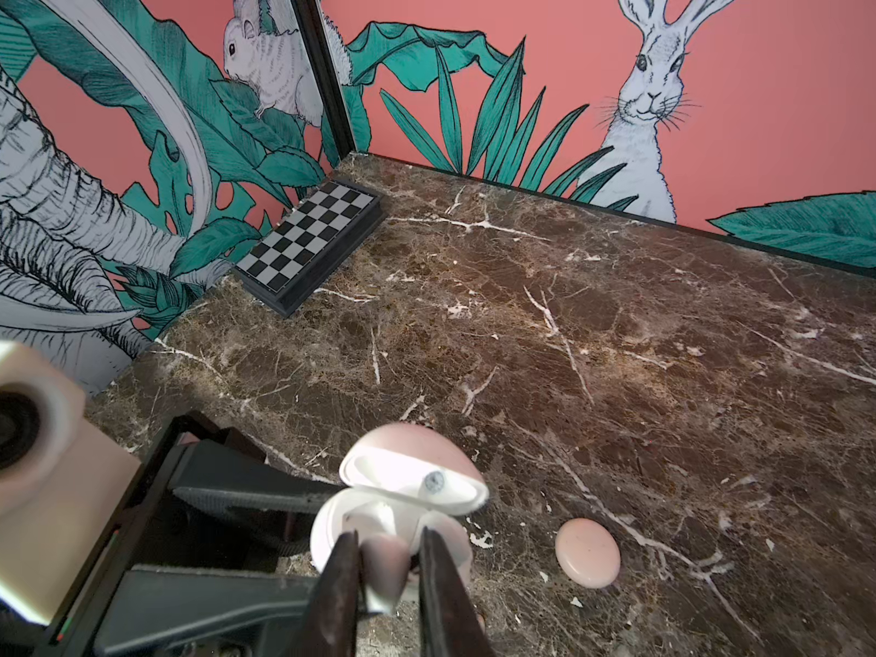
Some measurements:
Does the pink round disc lie within pixel columns width / 2 to width?

Yes.

Suppose an object were set at the exact midpoint of the pink round disc and the tiny whitish plastic earbud at pixel (385, 573). Would it show up right of the pink round disc in the image?

No.

To bring the camera into contact with one of the tiny whitish plastic earbud at pixel (385, 573) or the pink round disc, which needs more travel?

The pink round disc.

If a depth image from this camera shows near things brighter, would the tiny whitish plastic earbud at pixel (385, 573) appear darker than the pink round disc?

No.

